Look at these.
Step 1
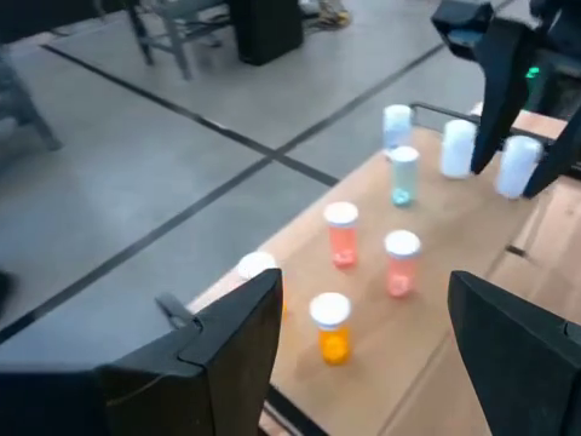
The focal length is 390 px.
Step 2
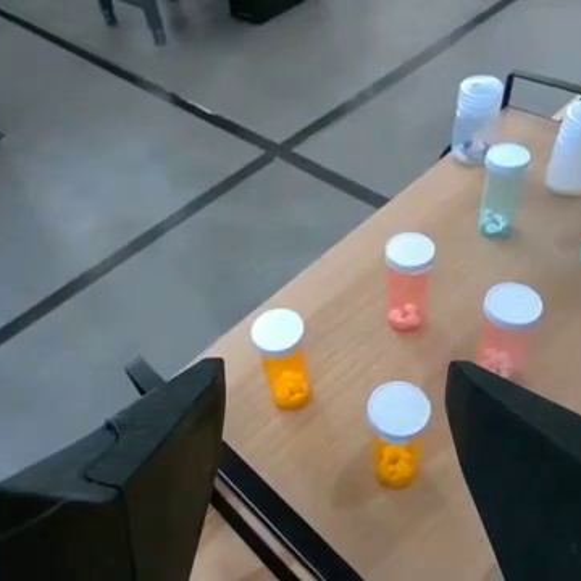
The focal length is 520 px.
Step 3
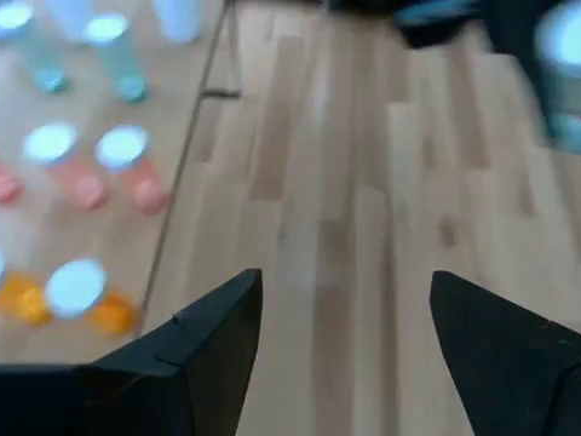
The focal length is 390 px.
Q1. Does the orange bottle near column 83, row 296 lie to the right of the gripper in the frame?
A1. No.

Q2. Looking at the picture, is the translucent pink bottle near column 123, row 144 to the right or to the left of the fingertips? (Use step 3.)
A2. left

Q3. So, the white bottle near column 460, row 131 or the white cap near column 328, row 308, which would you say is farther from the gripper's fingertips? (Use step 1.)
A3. white bottle

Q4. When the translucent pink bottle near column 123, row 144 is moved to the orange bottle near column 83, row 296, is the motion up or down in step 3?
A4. down

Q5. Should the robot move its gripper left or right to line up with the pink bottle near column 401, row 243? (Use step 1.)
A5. right

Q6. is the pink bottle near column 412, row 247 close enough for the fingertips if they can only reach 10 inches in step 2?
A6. Yes.

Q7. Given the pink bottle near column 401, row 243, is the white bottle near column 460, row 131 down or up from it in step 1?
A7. up

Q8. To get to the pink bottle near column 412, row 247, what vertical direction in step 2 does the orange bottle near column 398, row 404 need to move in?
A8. up

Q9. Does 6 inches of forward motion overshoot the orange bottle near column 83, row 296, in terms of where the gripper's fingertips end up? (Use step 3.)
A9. Yes.

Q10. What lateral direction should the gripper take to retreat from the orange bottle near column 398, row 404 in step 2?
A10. left

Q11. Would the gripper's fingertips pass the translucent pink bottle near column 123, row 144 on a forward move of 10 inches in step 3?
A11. Yes.

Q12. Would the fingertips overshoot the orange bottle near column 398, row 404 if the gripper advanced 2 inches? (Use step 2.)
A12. No.

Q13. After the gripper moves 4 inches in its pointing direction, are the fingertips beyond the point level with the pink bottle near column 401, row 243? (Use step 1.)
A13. No.

